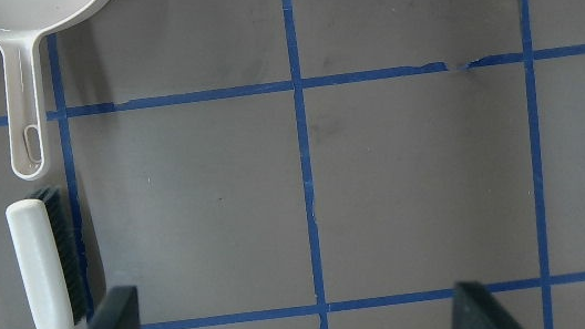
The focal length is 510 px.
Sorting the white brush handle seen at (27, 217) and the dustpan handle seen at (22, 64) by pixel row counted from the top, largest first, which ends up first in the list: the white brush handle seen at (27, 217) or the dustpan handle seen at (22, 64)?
the white brush handle
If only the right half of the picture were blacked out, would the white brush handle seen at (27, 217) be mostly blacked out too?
no
